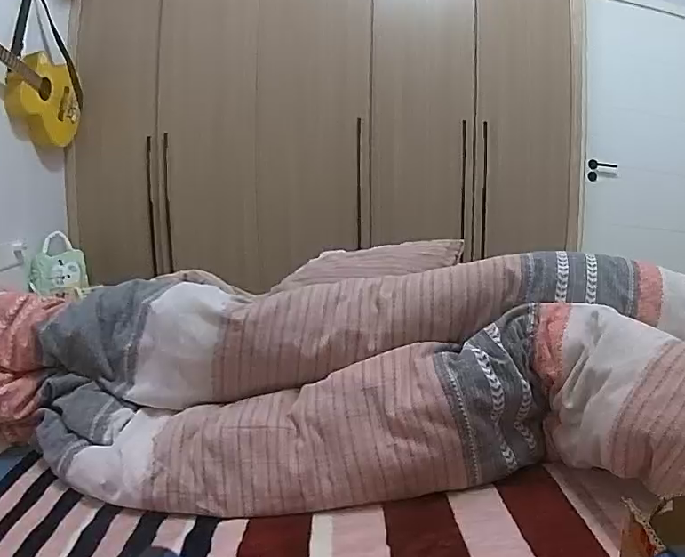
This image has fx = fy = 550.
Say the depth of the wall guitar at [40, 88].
177.5cm
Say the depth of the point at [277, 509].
56.1cm
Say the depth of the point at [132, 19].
203.1cm
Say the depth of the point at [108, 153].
213.4cm
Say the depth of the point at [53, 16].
188.0cm
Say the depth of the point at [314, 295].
68.8cm
